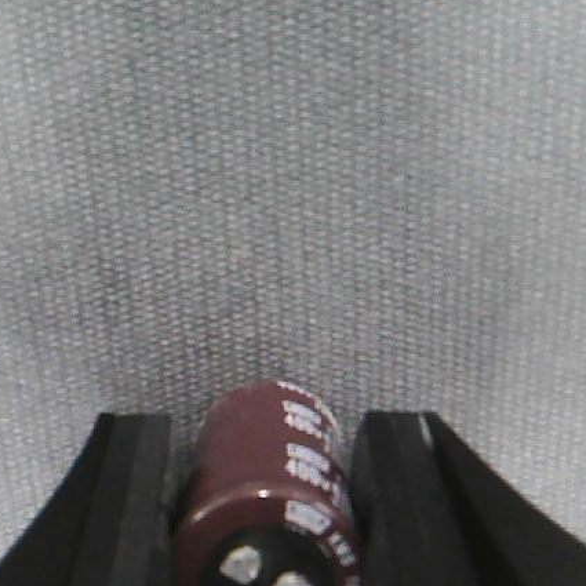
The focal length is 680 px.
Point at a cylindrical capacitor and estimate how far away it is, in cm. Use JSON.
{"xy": [268, 553], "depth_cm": 9.3}
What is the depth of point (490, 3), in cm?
12.2
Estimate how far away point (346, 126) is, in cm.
12.8
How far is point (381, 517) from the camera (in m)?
0.089
